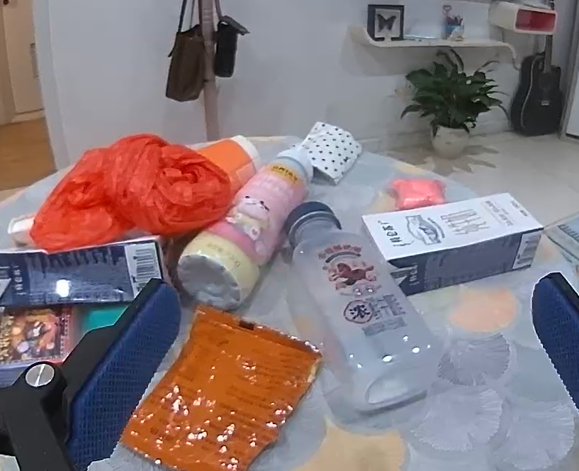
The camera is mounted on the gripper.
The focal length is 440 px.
Query: Where in the image can you see an orange foil packet?
Result: [223, 393]
Query: Check whether the camera can see a dark blue box. Reply YES or NO.
Result: YES
Query: At which pixel can you see a white carton, and how far away, in millimetres?
Result: [450, 244], 287 mm
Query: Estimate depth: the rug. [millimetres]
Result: no rug in view
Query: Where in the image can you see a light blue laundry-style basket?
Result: no light blue laundry-style basket in view
Query: What depth does the camera see the spot at [62, 306] at? [millimetres]
Result: about 268 mm
Query: Between the spot at [414, 126] and the spot at [80, 237], which is nearer the lens?
Result: the spot at [80, 237]
Query: Is a pink bottle visible? Reply YES or NO.
Result: YES
